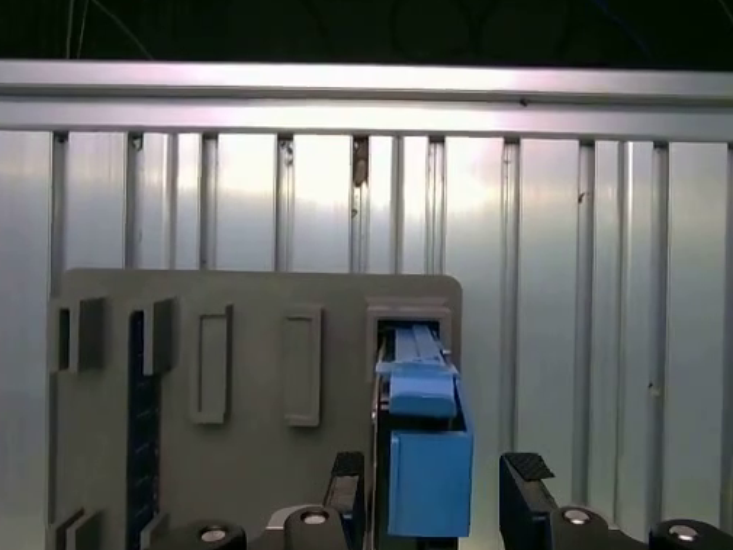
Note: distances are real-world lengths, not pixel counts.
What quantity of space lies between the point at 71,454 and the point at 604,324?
286mm

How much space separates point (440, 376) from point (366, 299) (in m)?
0.146

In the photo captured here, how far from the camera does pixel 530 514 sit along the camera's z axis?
0.402 feet

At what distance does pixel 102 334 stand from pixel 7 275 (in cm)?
6.5

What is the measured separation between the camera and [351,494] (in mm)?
129

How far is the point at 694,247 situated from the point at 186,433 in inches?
11.13

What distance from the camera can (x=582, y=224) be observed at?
301mm

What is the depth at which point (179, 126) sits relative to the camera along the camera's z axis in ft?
1.003

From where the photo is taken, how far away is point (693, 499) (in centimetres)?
29.9

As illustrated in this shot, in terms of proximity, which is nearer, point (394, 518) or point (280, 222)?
point (394, 518)

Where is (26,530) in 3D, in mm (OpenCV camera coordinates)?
(-180, 136, 317)

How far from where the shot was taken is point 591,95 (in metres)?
0.293

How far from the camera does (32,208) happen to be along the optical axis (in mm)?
311

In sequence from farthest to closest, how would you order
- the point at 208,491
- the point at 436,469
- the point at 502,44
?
the point at 502,44, the point at 208,491, the point at 436,469

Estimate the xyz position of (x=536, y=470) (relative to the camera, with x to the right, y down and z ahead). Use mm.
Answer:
(43, 50, 145)

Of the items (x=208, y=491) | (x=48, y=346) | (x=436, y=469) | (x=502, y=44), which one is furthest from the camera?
(x=502, y=44)

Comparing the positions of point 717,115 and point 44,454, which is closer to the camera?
point 717,115

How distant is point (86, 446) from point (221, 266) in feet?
0.380

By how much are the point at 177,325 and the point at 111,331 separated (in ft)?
0.116

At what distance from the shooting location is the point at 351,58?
111.9 cm

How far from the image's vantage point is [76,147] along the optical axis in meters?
0.309

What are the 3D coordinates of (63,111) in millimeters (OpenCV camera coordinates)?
(-161, -87, 308)

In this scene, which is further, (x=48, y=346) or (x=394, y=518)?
(x=48, y=346)
